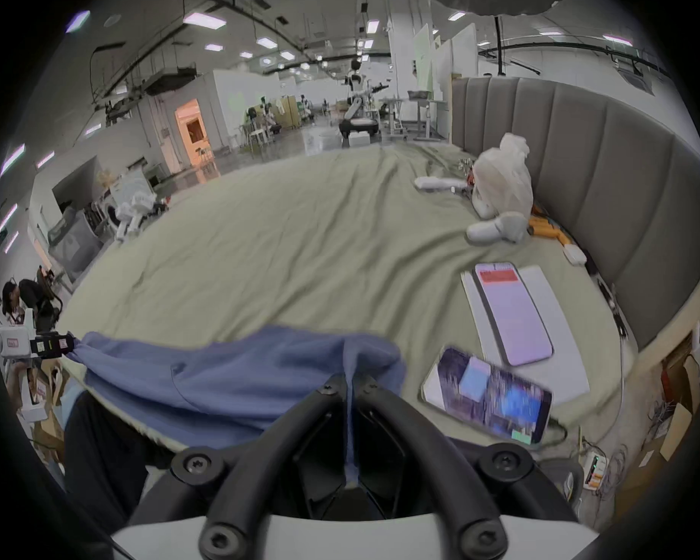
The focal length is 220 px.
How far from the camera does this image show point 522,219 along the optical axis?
0.317m

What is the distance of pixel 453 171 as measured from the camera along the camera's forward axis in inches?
22.74

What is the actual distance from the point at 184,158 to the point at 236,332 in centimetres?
817.2

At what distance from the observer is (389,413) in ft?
0.223

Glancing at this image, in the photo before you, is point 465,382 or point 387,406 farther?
point 465,382

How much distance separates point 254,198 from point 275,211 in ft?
0.552

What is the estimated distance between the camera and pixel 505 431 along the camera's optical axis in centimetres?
14.3

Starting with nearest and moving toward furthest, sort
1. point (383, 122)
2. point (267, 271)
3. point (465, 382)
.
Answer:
1. point (465, 382)
2. point (267, 271)
3. point (383, 122)

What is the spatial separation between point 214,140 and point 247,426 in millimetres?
7799

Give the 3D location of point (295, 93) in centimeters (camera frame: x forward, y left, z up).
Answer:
(472.1, 165.8, 553.2)

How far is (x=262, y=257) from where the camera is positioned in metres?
0.382

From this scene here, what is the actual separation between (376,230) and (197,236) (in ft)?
1.591

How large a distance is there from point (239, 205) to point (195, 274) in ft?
1.000

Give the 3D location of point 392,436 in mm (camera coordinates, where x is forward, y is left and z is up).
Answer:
(62, -15, -55)

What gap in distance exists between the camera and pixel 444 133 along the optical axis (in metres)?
2.896

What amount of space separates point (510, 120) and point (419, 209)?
0.469 m

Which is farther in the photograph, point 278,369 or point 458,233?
point 458,233

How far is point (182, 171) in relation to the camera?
5032 mm

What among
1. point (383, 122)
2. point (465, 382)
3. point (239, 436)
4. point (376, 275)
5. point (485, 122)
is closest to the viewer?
point (239, 436)

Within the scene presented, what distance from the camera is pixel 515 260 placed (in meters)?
0.303

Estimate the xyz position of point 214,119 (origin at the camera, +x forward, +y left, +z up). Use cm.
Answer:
(450.6, 415.8, 489.0)

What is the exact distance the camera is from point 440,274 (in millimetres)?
304

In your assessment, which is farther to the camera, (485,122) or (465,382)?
(485,122)
